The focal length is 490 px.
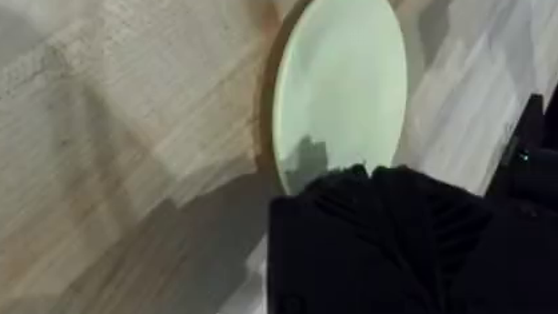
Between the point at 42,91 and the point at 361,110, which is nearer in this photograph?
the point at 42,91

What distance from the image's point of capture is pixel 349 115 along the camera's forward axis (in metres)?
0.239

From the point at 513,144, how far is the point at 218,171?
16.13 inches

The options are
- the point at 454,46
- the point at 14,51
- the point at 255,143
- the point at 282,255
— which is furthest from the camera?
the point at 454,46

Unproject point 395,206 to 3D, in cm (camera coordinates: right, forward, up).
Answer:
(4.0, 17.0, -1.7)

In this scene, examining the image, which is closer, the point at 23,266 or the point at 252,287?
the point at 23,266

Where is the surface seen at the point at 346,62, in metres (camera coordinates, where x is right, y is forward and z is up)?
(0.032, 0.229, 0.045)

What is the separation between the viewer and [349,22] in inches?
8.77

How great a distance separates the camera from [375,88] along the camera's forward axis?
253 mm

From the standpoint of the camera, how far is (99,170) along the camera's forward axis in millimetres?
142

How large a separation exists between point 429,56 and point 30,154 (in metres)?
0.258

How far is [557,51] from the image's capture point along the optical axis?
615 mm

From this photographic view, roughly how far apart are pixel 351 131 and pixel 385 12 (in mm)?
61

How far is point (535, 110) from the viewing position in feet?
1.779

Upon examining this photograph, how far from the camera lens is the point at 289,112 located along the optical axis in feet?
0.652

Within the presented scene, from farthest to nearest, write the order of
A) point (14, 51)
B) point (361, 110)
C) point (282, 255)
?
point (361, 110), point (282, 255), point (14, 51)

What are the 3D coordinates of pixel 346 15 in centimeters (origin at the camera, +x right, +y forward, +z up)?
(3.0, 22.0, 6.4)

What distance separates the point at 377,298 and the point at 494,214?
0.061 m

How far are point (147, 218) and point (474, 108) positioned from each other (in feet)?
1.054

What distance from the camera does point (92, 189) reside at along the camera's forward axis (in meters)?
0.141

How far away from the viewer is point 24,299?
0.131m

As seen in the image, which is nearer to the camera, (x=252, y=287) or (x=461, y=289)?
(x=461, y=289)

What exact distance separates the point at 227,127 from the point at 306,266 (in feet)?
0.217
